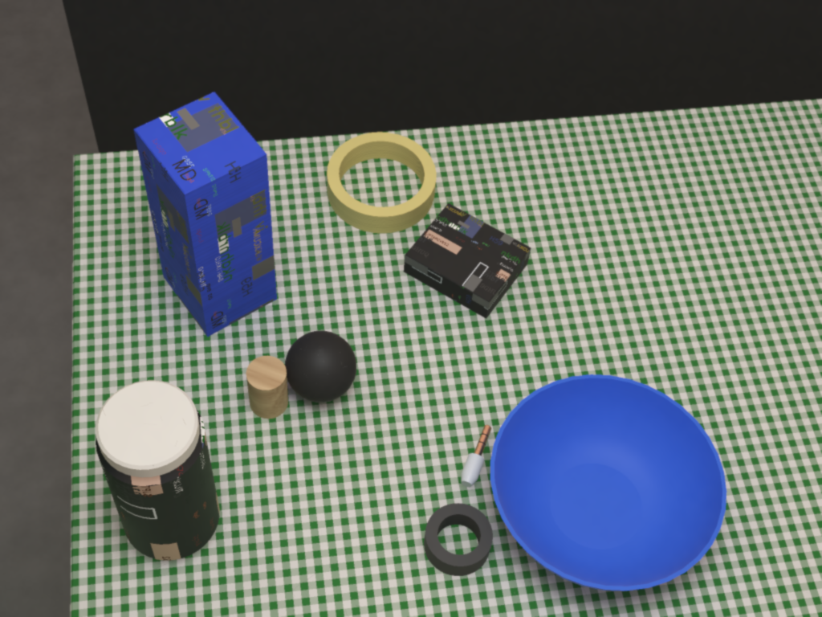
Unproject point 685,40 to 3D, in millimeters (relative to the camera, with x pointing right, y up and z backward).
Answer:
(309, 302, -1383)

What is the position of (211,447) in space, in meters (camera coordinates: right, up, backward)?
(-0.155, -0.108, -0.956)

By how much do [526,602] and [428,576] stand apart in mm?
74

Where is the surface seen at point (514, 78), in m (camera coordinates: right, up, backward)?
(0.117, 0.261, -1.393)

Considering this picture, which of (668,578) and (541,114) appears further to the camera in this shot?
(541,114)

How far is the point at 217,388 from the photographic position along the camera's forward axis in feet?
3.232

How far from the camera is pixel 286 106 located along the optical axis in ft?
4.521

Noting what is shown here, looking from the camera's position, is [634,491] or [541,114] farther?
[541,114]

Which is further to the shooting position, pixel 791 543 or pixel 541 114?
pixel 541 114

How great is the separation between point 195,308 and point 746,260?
18.94 inches

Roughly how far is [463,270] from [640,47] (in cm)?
48.8

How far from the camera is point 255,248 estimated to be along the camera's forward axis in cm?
96.0

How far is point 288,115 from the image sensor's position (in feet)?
4.561

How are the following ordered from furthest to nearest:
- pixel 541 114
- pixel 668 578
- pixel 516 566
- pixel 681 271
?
pixel 541 114, pixel 681 271, pixel 516 566, pixel 668 578

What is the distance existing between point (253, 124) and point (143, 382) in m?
0.636

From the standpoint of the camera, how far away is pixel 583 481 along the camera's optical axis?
3.121 feet

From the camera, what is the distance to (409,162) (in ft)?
3.667

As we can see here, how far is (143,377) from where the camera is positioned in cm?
98.7

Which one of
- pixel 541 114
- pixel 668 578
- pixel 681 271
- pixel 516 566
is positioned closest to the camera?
pixel 668 578

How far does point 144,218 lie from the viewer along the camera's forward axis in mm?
1076

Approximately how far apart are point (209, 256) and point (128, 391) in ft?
0.516

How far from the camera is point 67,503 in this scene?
186.6 cm

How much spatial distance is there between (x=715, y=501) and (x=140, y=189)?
0.561 m
